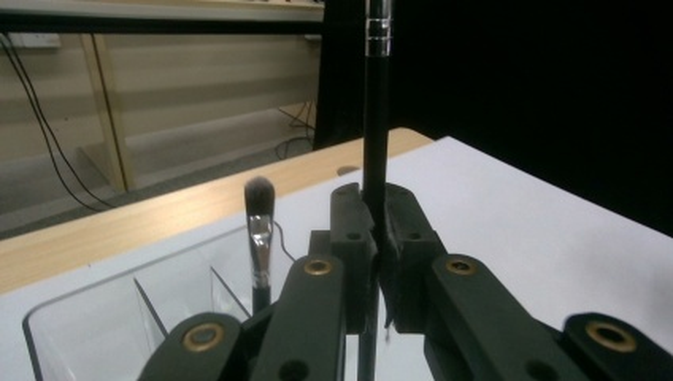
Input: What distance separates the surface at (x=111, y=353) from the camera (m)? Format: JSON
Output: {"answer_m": 0.16}
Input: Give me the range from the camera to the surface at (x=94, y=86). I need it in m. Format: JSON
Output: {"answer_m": 1.14}
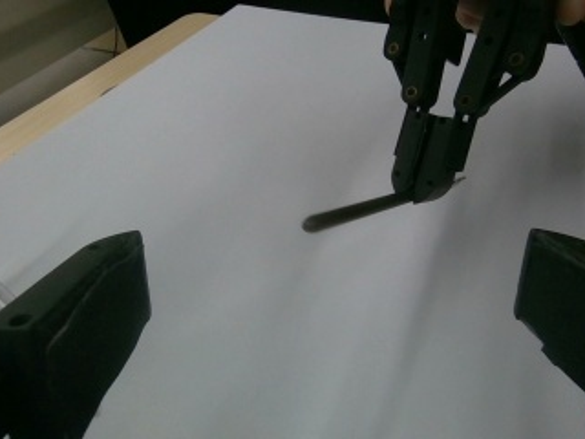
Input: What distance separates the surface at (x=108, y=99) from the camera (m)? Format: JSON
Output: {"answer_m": 0.44}
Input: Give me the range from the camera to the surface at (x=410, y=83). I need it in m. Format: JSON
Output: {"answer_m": 0.18}
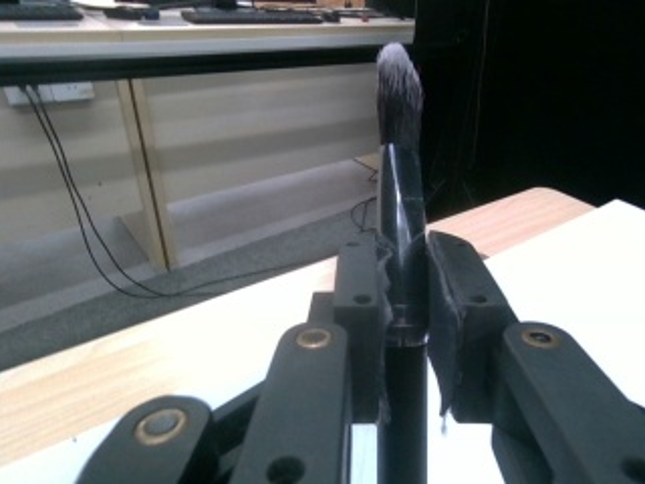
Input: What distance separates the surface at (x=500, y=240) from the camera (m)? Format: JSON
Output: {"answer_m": 0.47}
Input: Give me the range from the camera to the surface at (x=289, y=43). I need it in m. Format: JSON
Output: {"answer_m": 1.04}
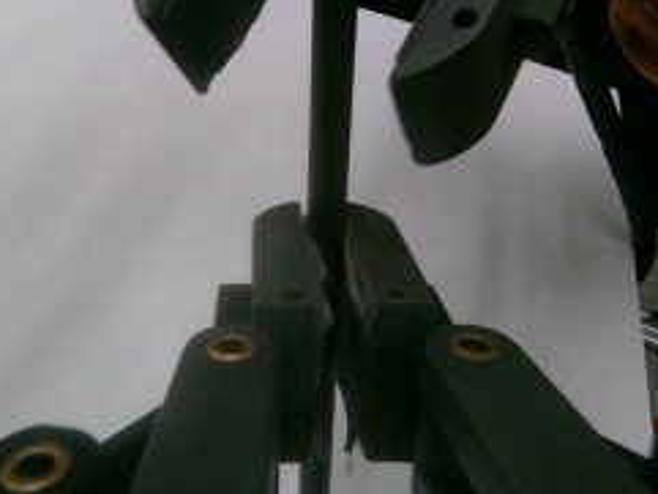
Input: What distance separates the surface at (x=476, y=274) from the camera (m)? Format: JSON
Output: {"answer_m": 0.28}
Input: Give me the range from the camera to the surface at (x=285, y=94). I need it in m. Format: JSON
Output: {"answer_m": 0.36}
